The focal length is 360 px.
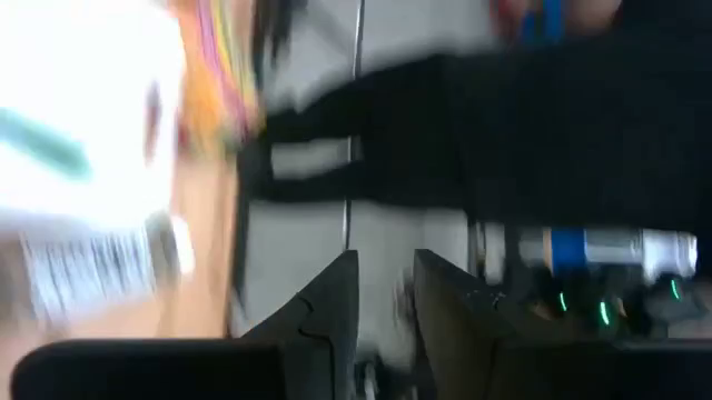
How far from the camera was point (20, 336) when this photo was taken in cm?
22.0

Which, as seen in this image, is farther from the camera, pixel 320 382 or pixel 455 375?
pixel 455 375

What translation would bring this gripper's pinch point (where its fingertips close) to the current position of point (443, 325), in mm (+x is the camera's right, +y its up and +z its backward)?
(9, -8, 29)

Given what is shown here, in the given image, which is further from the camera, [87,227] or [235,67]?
[235,67]

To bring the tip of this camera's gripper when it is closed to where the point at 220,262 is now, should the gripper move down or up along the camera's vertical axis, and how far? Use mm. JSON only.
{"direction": "down", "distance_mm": 39}

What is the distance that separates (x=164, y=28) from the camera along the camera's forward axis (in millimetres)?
220

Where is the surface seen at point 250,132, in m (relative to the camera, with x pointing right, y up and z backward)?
(-0.111, 0.073, -0.371)

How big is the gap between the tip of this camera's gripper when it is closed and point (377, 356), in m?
0.479

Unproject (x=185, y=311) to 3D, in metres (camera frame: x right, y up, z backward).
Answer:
(-0.153, -0.095, -0.316)

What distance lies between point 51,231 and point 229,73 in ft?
0.585

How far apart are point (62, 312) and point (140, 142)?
12.6 cm

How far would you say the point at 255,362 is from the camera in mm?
35

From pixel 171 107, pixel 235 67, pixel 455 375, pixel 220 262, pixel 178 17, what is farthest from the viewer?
pixel 220 262

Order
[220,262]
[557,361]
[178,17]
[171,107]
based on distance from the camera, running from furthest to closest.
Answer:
[220,262], [178,17], [171,107], [557,361]

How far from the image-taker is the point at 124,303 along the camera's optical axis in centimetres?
27.2

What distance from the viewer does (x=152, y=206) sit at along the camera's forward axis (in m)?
0.212

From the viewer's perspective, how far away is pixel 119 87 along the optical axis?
0.784 ft

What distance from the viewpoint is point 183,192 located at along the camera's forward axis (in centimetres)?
31.4

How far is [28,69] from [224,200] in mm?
171

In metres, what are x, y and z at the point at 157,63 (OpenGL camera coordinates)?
(-0.129, 0.090, -0.229)

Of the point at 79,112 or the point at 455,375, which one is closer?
the point at 455,375

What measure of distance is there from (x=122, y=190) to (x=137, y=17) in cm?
10.4

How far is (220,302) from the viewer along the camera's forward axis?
34.8 centimetres

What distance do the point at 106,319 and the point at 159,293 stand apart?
4.2 centimetres

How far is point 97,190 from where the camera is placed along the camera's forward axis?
0.719ft

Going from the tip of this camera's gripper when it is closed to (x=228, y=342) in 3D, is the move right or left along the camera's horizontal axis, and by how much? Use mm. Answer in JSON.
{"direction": "left", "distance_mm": 23}

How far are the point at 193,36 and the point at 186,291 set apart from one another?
0.213 meters
